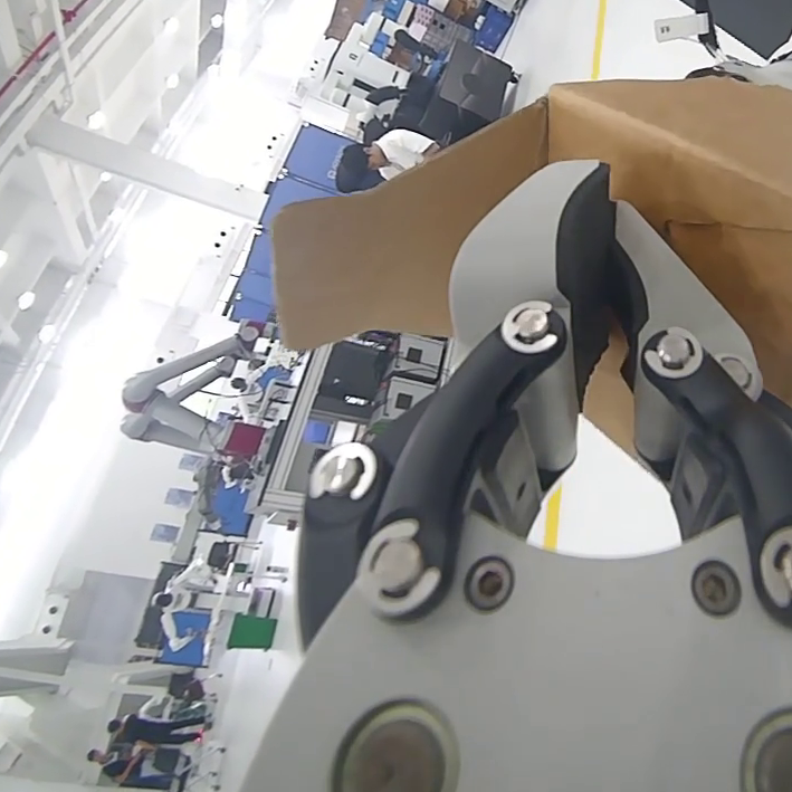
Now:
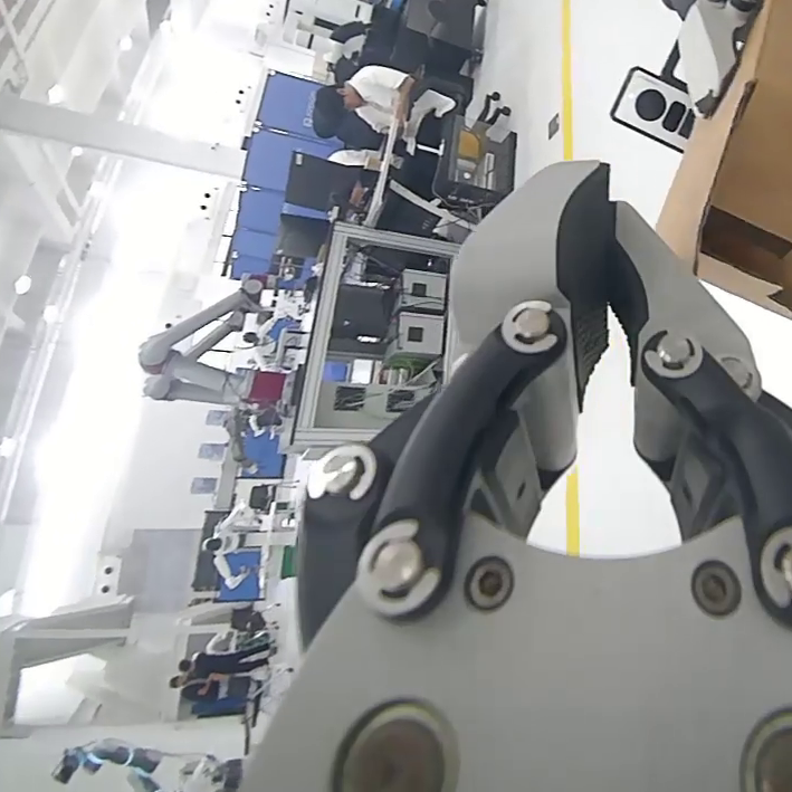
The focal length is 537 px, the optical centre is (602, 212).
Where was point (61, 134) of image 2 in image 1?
[94, 159]
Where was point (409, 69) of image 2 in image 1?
[436, 136]
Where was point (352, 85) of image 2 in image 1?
[379, 145]
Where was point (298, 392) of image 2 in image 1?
[275, 449]
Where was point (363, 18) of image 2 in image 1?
[399, 83]
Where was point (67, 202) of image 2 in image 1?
[86, 225]
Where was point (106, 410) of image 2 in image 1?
[81, 440]
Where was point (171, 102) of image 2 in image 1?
[205, 140]
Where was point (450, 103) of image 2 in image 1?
hidden
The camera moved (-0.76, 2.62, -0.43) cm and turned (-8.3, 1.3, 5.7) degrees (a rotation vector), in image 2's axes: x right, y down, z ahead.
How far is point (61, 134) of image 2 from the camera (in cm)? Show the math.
Same point in image 1: (94, 159)
Lens distortion: too large to triangulate
Estimated depth ≈ 580.1 cm
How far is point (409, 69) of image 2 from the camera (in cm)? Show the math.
Same point in image 1: (436, 136)
Lens distortion: small
Without the rotation = (436, 136) rotated by (8.3, -1.3, -5.7) degrees = (406, 72)
Shift in x = 406 - 409 = -3 px, too small to triangulate
Estimated depth ≈ 444.1 cm
